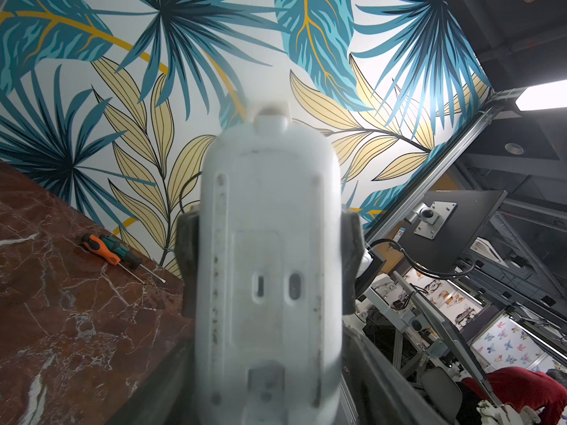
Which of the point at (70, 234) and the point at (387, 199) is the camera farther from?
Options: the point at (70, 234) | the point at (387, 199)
the point at (387, 199)
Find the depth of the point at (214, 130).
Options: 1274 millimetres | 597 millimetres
597 millimetres
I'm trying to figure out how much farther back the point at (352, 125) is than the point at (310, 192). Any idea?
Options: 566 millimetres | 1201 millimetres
566 millimetres
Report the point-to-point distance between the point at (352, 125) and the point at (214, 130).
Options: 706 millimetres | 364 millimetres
364 millimetres
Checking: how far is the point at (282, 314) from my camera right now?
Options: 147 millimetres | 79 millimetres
79 millimetres
